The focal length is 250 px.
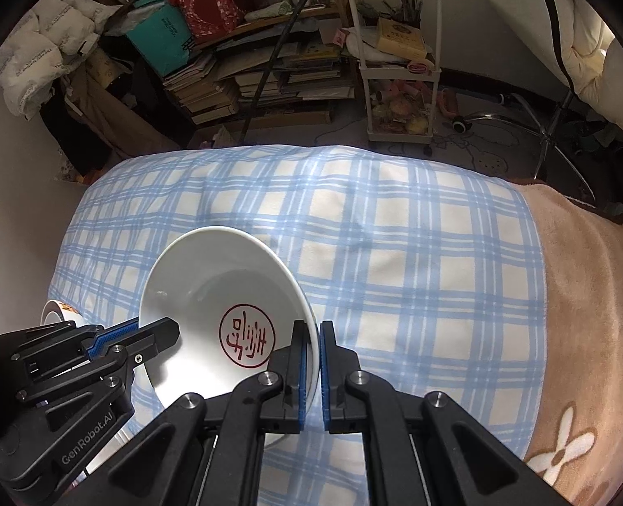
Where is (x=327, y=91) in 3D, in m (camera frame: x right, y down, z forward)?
(0.055, -0.548, 0.735)

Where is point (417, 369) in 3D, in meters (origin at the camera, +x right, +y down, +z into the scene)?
(0.075, 0.082, 0.155)

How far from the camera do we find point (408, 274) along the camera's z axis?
0.186m

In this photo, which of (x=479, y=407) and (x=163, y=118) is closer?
(x=479, y=407)

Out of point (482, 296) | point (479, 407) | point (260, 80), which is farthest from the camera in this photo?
point (260, 80)

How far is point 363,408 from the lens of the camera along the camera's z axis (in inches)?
2.57

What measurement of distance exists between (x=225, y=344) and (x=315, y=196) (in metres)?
0.147

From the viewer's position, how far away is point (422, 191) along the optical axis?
0.693 feet

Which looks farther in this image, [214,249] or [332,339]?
[214,249]

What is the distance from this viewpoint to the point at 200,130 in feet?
2.880

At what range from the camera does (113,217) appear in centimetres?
31.1

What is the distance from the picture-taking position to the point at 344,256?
0.669ft

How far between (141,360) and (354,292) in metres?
0.154

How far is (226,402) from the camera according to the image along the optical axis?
0.222 ft

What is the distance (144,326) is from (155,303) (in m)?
0.016

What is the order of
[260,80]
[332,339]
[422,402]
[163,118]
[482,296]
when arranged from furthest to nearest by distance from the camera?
[163,118]
[260,80]
[482,296]
[332,339]
[422,402]

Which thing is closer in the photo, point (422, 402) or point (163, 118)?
point (422, 402)

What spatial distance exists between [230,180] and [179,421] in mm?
254

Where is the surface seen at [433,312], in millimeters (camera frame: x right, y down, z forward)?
(90, 43, 168)

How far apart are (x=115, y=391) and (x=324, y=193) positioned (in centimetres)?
21.4

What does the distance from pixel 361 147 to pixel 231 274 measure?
732 mm

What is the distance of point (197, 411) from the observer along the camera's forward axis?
58 millimetres

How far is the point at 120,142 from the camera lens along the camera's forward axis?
794mm
